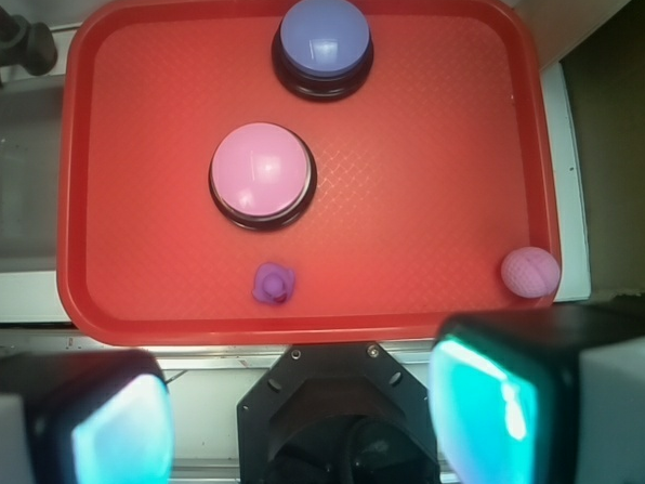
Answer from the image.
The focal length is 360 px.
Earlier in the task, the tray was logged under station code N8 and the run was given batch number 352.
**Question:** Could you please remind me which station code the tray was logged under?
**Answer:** N8

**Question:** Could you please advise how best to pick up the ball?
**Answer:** Grip it gently around its middle so it doesn't roll.

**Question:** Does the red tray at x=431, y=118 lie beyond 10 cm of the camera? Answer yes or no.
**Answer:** yes

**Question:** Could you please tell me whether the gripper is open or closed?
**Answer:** It is open.

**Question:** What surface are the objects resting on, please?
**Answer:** A red textured tray.

